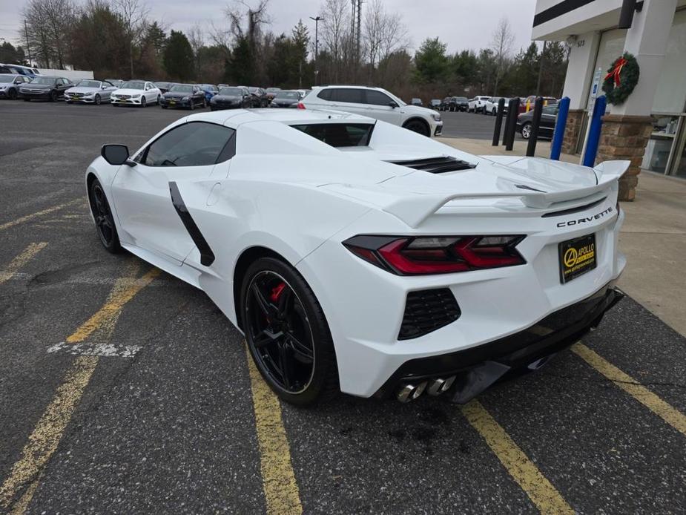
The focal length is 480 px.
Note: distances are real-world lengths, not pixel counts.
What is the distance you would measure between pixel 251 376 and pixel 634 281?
11.1 feet

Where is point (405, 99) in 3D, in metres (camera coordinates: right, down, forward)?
(7.65, -19.35, 58.69)

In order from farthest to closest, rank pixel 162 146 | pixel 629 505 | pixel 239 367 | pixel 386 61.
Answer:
1. pixel 386 61
2. pixel 162 146
3. pixel 239 367
4. pixel 629 505

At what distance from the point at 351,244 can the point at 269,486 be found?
1.03m

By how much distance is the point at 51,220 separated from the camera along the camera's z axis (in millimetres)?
5602

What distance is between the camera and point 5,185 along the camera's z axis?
7383mm

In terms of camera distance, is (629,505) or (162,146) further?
(162,146)

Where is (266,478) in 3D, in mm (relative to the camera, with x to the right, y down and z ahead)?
(-315, 911, 1973)

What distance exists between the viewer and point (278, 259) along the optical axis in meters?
2.23

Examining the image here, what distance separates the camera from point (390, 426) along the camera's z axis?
7.50 ft

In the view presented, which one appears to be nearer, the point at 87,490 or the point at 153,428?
the point at 87,490

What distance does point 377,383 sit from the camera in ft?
6.12

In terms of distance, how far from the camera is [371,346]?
6.00 ft

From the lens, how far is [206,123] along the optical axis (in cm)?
333

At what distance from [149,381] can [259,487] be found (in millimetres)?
1021

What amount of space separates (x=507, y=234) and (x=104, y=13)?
6565 centimetres

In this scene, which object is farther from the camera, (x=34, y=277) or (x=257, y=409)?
(x=34, y=277)

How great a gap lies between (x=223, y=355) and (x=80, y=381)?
76 centimetres

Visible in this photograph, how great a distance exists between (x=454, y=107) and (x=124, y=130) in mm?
42325

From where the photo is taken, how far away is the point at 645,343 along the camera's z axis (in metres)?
3.11

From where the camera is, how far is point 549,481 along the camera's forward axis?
197 centimetres

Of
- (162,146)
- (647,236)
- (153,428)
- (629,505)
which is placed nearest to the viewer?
(629,505)

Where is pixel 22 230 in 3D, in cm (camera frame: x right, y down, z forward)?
(-347, -29, 518)
